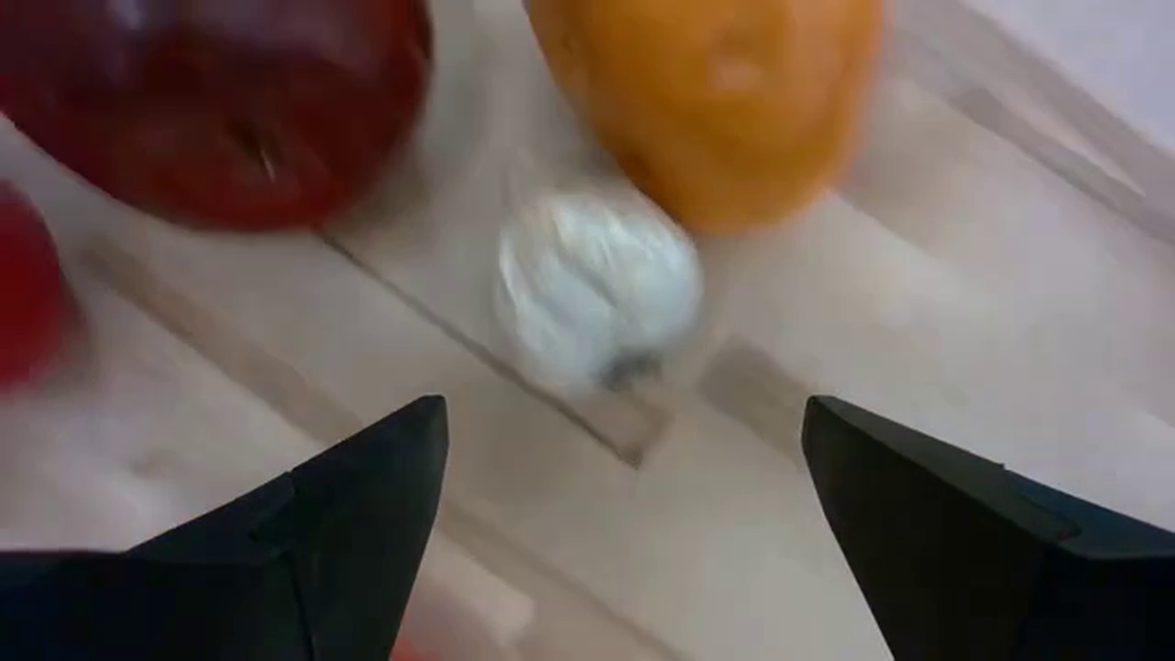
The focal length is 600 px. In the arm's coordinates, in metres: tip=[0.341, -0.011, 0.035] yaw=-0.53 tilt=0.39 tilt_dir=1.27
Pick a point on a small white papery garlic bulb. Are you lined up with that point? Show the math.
Small white papery garlic bulb: pixel (597, 300)
Where the gripper would land: (641, 402)
Gap right in the image ≈ -0.009 m
Gap up in the image ≈ 0.023 m
Image right, in the arm's axes = (cos(yaw), sin(yaw)) = (cos(-0.53), sin(-0.53)) = (0.863, -0.506)
Image up, in the arm's axes = (-sin(yaw), cos(yaw)) = (0.506, 0.863)
Move = gap right · image right + gap up · image up = -0.009 · (0.863, -0.506) + 0.023 · (0.506, 0.863) = (0.004, 0.024) m
New position = tip + move = (0.341, -0.011) + (0.004, 0.024) = (0.345, 0.013) m
Length of the move = √(0.004² + 0.024²) = 0.024 m
Lined up (within 0.02 m)? 0.024 ≥ 0.02, so no
